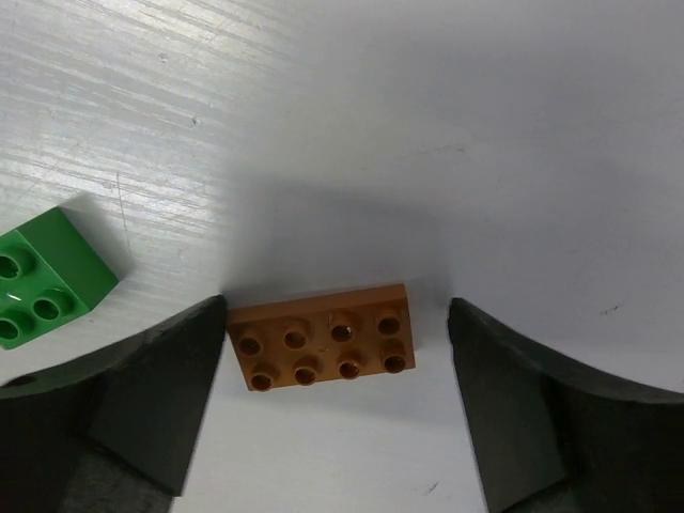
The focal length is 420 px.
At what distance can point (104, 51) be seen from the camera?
0.114 m

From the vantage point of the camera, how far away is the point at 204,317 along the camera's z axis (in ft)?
0.428

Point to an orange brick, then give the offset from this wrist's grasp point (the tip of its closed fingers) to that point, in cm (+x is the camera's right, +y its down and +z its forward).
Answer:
(321,347), offset (-0.5, 1.5, 0.1)

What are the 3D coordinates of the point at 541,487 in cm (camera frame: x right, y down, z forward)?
(3.5, 4.3, 7.6)

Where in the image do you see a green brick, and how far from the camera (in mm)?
(47,273), 123 mm

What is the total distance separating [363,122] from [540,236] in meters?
0.071

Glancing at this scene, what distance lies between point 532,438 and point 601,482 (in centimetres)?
1.8

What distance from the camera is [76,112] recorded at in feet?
0.398

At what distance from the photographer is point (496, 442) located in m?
0.099

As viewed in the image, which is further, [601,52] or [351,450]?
[351,450]

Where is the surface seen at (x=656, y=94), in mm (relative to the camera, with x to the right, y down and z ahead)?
(90, -47, 122)

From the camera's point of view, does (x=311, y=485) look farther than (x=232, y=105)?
Yes

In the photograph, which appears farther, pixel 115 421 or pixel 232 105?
pixel 232 105

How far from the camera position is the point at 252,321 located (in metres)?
0.145

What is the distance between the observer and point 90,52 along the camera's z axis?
0.114 m

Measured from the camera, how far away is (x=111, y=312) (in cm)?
15.2

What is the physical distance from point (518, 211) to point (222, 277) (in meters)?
0.102

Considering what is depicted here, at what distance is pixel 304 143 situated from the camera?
12.6 centimetres

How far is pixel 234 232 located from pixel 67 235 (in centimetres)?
5.2
